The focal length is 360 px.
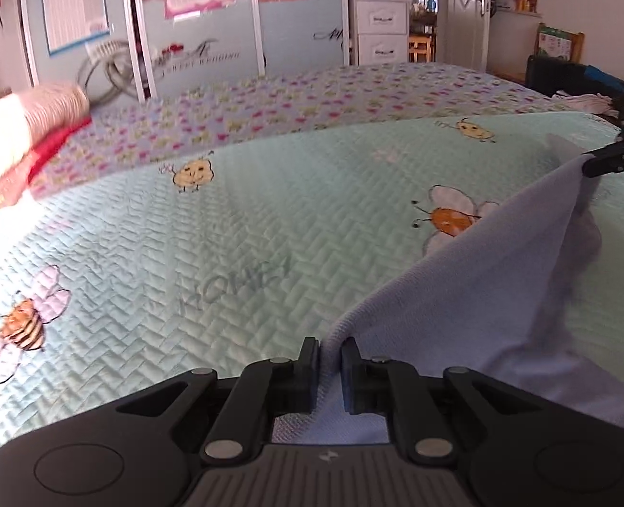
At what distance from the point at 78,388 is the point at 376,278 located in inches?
11.98

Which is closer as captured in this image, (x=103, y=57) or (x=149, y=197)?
(x=149, y=197)

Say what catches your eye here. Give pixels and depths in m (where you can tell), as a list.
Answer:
- quilt (238,241): 0.410 m
- blue cloth (492,260)

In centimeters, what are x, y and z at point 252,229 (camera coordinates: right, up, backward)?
(-7.1, 2.9, -42.3)

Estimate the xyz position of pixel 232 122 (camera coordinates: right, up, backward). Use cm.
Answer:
(-18.7, 30.6, -78.7)

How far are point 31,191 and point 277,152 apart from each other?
596mm

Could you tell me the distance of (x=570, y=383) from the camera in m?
0.191

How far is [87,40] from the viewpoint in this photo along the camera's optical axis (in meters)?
1.522

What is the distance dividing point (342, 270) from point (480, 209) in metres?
0.216

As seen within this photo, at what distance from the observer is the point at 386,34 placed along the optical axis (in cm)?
200.8

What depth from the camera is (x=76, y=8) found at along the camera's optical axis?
1374mm

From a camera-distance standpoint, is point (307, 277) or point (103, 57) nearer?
point (307, 277)

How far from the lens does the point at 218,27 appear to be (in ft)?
5.734

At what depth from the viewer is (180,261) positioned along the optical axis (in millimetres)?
388

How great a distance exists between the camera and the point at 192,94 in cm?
109.5

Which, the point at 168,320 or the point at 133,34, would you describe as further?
the point at 133,34

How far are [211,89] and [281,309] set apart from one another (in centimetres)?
107.7

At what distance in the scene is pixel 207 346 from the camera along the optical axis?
0.965ft
